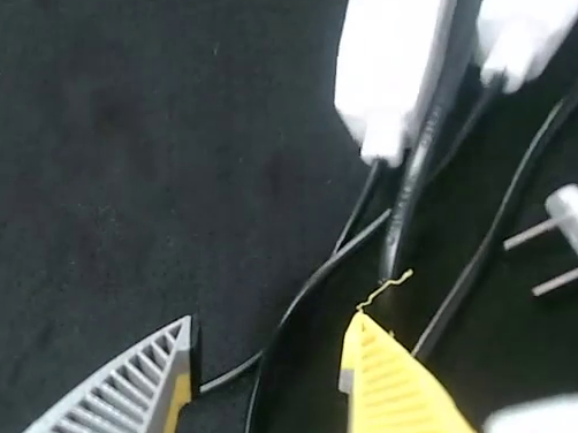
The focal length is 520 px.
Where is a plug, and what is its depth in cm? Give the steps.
Pixel: (397, 22)
Edges: (337, 57), (438, 78)
Size in pixels = sqrt((438 - 337)^2 + (78 - 57)^2) = 103 px
Real size ≈ 2.3 cm
Depth = focal length * real size / size in pixels = 520 * 2.3 / 103 = 11.6 cm
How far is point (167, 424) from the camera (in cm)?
10.3
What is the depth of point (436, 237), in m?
0.137
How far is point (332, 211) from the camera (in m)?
0.145
